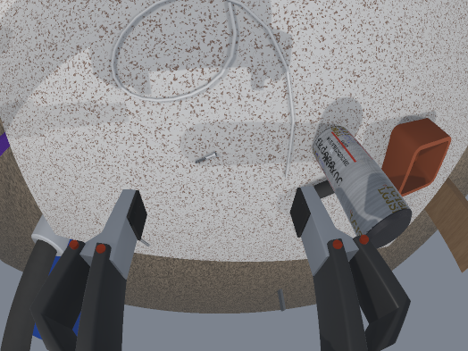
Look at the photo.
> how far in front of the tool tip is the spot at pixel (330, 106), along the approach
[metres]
0.12 m
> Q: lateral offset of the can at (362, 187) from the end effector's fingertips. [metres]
0.12 m right
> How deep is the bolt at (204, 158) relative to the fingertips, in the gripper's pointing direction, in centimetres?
12 cm
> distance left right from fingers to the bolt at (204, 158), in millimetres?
14 mm left
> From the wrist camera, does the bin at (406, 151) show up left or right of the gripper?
Right
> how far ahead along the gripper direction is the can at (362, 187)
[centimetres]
3 cm
